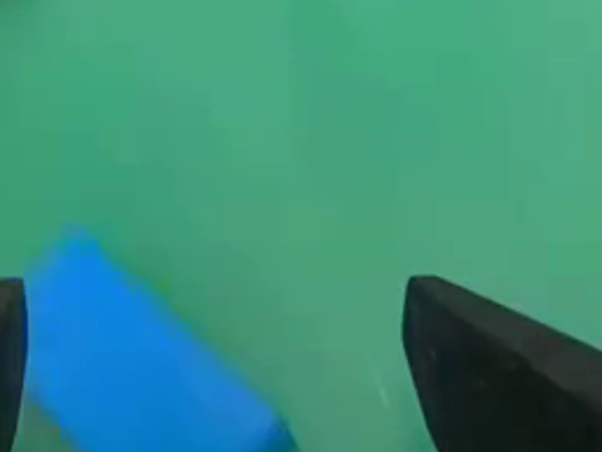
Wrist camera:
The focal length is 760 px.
How long would a straight line from the point at <504, 139> to the point at <40, 333> be (centimeters)? Format: JSON
Answer:
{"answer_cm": 10.7}
Is the point at <504, 139> in front of the point at <146, 36>, as seen from the camera? Format: JSON
Answer:
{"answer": true}
What's the camera depth reading for the point at <165, 392> (centimeters)? Format: JSON
Answer:
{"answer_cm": 14.7}
Is the point at <40, 333> further back in the scene than the point at <493, 396>? Format: JSON
Answer:
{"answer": true}
Taking depth into account, what's the distance between the point at <146, 36> and the point at <493, 396> (centimeters)? Format: JSON
Answer:
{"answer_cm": 14.4}
